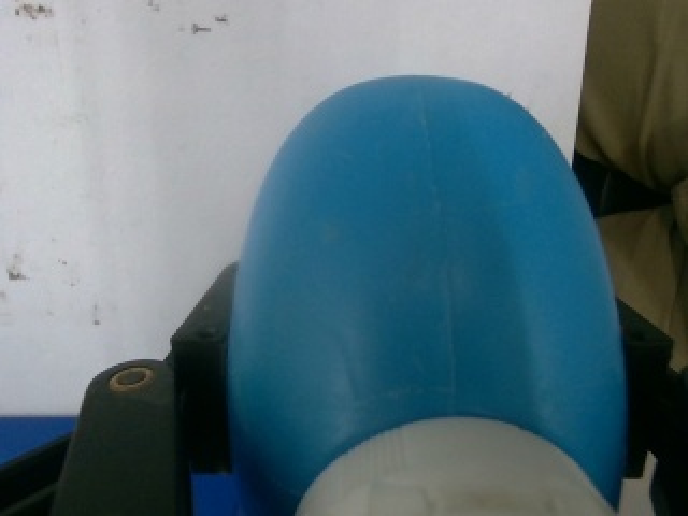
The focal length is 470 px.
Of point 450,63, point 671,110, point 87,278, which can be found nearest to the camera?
point 450,63

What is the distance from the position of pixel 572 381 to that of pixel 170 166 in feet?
0.624

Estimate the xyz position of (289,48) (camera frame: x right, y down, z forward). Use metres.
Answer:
(-0.023, -0.088, 0.196)

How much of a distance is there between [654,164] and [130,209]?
1.135ft

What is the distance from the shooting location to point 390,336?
6.3cm

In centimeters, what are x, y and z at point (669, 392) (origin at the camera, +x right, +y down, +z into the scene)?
(5.2, 2.2, 7.3)

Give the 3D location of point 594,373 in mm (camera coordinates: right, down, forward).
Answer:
(36, 16, 65)

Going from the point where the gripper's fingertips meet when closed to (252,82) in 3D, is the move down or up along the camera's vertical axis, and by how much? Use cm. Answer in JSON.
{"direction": "up", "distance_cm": 8.2}

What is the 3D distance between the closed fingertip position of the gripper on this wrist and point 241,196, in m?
0.119

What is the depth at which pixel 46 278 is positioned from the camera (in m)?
0.222

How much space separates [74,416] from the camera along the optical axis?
241 mm

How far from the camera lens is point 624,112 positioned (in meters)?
0.311

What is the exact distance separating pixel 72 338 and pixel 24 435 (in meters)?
0.055

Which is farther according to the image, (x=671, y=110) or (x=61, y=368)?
(x=671, y=110)

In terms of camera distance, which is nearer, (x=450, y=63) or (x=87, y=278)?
(x=450, y=63)

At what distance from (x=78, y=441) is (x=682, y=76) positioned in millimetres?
360

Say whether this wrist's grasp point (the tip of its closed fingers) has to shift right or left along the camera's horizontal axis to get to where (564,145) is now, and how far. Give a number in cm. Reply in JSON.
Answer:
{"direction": "right", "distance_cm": 8.4}

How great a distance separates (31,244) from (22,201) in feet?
0.066

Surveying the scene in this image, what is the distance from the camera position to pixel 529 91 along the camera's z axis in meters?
0.197

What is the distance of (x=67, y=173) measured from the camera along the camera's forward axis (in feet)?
0.688

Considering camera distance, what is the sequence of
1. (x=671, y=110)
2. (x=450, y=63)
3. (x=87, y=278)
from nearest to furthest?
(x=450, y=63) → (x=87, y=278) → (x=671, y=110)

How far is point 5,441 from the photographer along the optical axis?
0.229 meters

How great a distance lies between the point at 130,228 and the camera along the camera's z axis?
0.216m

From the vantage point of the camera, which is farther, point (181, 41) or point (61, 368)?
point (61, 368)

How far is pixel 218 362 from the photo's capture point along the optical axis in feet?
0.258

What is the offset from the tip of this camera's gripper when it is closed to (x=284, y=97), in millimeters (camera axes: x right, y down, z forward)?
(-37, -76, 87)
